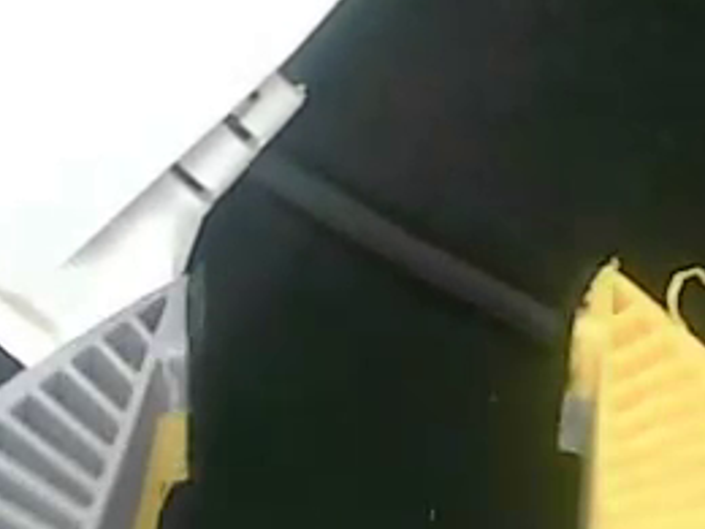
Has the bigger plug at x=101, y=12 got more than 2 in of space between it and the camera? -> yes
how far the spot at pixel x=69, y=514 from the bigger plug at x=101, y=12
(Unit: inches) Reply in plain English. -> Straight line: 1.7 in.
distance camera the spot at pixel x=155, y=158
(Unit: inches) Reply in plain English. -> I'd say 4.3 in.
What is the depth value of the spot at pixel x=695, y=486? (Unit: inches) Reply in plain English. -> I'd estimate 3.9 in.
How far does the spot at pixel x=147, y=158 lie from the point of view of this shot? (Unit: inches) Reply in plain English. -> The spot at pixel x=147, y=158 sits about 4.3 in away.
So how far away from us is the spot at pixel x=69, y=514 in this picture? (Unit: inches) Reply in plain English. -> Roughly 3.8 in from the viewpoint.
